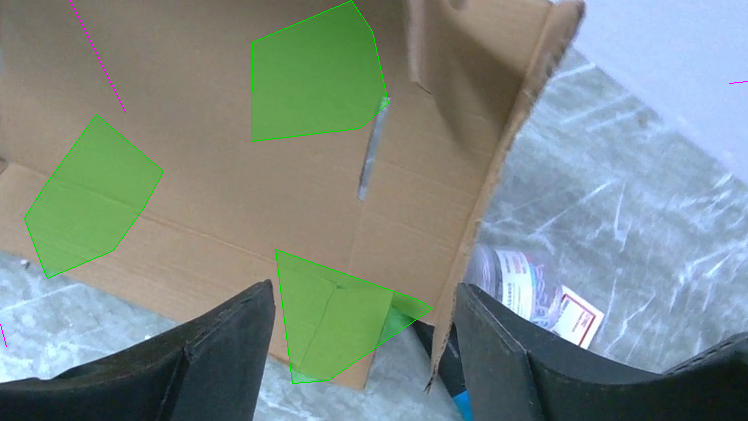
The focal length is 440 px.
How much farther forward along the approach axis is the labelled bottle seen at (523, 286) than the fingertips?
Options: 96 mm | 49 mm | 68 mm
68 mm
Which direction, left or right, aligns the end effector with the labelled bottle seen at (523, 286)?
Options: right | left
right
